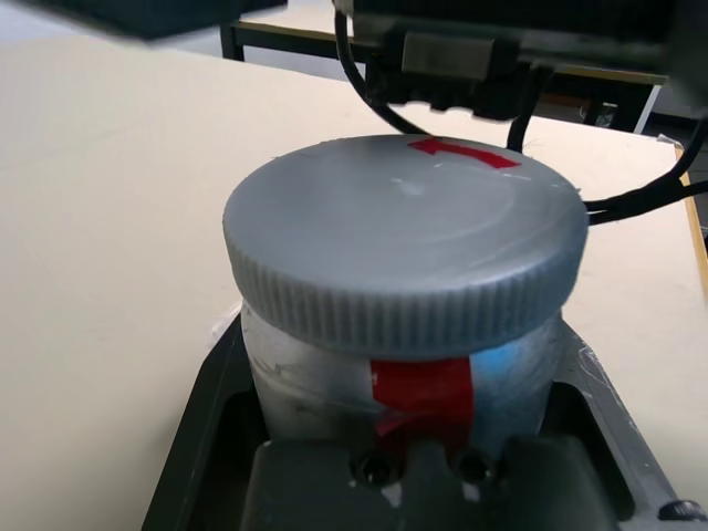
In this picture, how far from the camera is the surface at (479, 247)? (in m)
0.065 metres

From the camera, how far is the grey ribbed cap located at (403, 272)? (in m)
0.060 metres

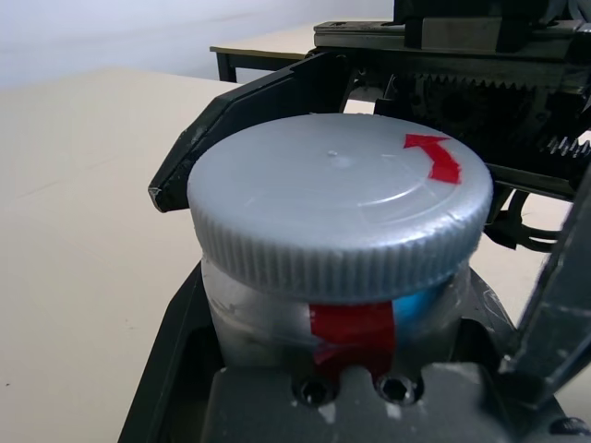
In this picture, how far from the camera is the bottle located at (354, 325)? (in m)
0.067 metres

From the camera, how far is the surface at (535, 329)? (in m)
0.064 metres

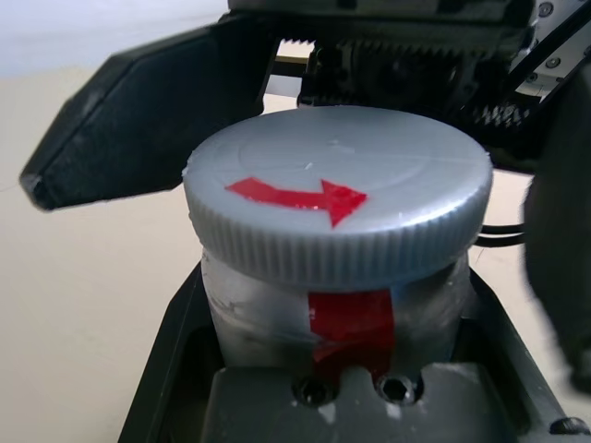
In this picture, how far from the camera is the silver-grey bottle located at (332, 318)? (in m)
0.064 metres

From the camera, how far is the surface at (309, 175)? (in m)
0.068 metres

